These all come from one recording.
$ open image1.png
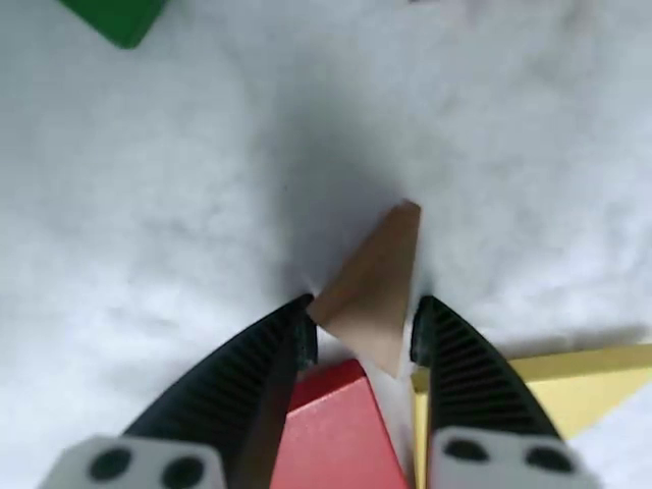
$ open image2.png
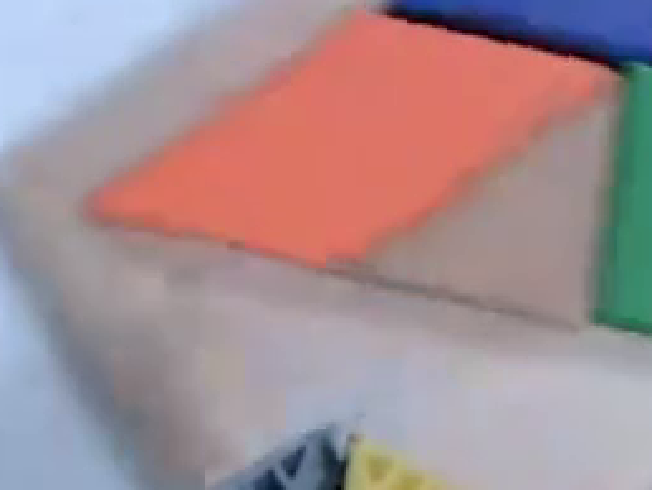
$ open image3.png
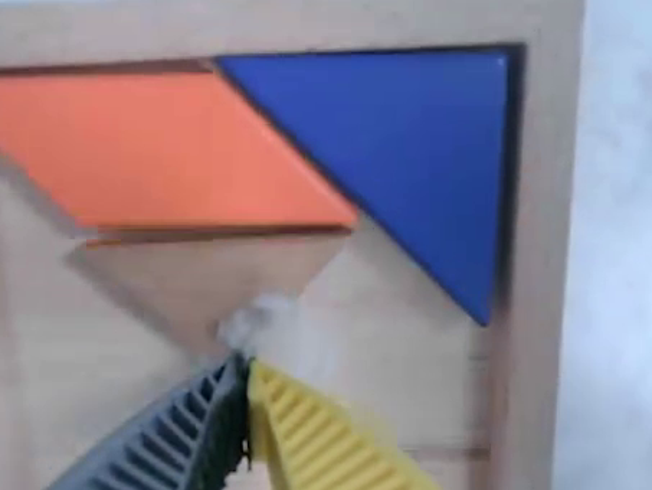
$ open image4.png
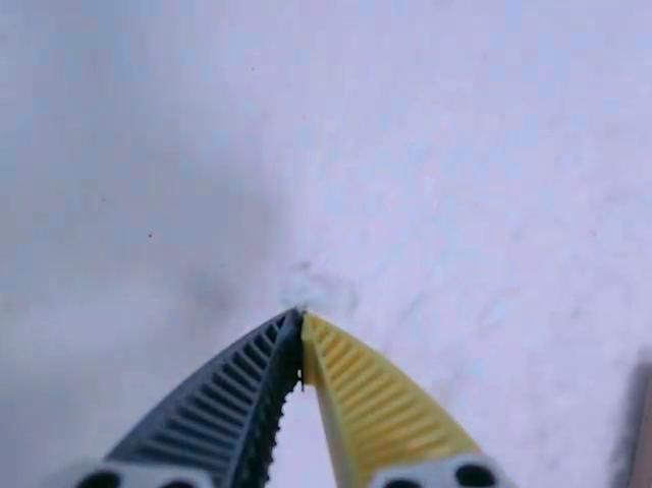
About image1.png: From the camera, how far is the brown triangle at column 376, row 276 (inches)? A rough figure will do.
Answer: 4
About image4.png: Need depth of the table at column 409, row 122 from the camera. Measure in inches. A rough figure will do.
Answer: 6
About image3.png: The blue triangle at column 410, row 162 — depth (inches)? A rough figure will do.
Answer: 4
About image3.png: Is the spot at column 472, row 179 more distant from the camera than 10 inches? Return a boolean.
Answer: False
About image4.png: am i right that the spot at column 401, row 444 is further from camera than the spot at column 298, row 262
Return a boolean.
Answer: False
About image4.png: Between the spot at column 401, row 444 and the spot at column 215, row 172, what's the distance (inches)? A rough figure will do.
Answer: 4
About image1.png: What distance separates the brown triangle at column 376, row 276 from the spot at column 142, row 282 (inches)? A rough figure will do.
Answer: 2
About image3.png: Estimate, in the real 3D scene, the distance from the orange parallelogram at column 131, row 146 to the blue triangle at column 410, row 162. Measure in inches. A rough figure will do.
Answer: 2
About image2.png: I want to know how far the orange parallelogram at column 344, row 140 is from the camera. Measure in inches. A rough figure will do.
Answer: 6
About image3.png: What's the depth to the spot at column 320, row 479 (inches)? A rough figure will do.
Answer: 4
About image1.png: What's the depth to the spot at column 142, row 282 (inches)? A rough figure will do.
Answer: 4
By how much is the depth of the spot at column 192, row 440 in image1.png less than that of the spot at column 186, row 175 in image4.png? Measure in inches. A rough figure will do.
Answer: 3
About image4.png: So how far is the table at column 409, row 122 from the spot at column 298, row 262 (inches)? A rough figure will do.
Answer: 2
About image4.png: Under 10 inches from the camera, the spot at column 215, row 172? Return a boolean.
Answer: True
